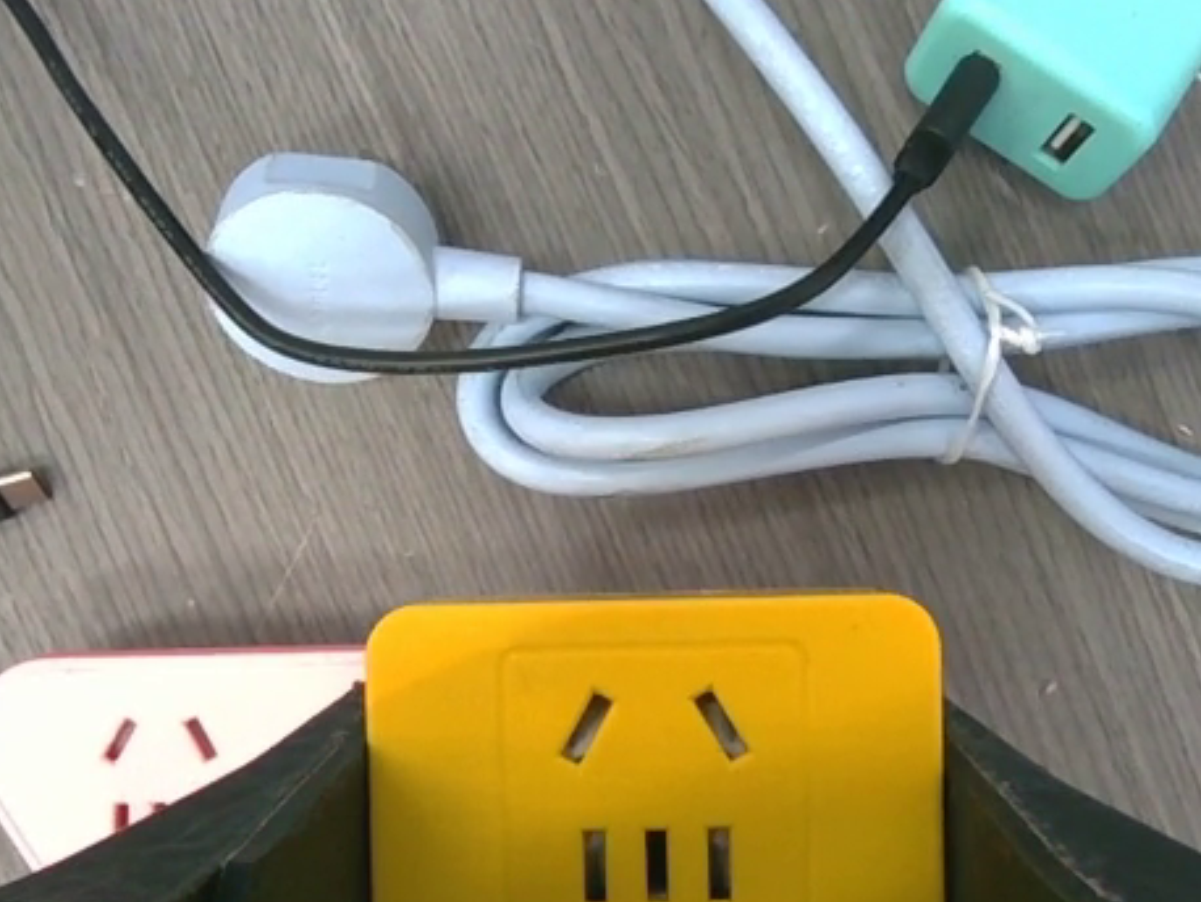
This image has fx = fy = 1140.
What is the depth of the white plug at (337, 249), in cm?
17.3
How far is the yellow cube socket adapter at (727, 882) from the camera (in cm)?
11.4
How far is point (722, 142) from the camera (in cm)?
20.8
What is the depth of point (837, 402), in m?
0.18
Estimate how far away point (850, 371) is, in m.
0.21
